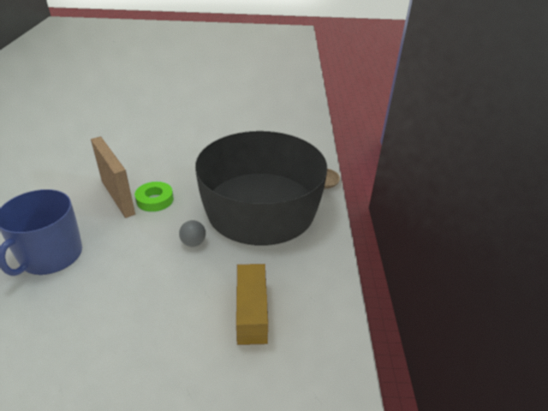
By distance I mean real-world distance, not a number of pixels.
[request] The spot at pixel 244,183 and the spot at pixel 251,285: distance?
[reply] 11.3 inches
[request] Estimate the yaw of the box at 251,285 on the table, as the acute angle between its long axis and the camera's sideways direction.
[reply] 87°
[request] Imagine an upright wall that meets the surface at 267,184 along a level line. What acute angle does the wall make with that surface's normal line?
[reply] 0°
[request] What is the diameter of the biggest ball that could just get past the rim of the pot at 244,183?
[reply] 8.5 inches
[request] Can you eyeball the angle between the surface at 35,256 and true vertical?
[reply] 3°
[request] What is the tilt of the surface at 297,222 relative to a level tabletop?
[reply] 82°
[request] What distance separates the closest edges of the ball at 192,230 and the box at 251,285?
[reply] 3.7 inches
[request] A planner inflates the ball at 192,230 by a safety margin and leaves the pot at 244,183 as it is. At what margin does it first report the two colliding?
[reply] 0.8 inches
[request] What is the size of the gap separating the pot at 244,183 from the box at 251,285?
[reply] 2.8 inches
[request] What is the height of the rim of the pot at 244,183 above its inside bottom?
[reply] 3.5 inches
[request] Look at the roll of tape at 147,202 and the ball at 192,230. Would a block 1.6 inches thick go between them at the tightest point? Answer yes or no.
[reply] Yes
